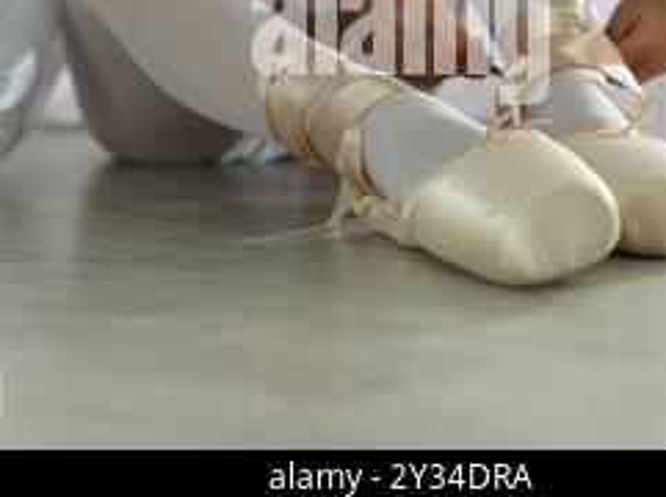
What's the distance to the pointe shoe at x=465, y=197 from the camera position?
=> Along the camera's viewing axis, the pointe shoe at x=465, y=197 is 1.43 meters out.
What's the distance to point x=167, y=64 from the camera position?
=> Along the camera's viewing axis, point x=167, y=64 is 1.66 meters out.
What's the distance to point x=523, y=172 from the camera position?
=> Along the camera's viewing axis, point x=523, y=172 is 1.41 meters out.
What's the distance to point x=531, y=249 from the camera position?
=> Along the camera's viewing axis, point x=531, y=249 is 1.39 meters out.
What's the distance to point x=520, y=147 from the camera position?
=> Along the camera's viewing axis, point x=520, y=147 is 1.43 meters out.
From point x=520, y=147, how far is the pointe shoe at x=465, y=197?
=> The real-world distance between point x=520, y=147 and the pointe shoe at x=465, y=197 is approximately 0.04 meters.
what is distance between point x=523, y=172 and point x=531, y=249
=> Measured point to point, point x=523, y=172 and point x=531, y=249 are 0.04 meters apart.
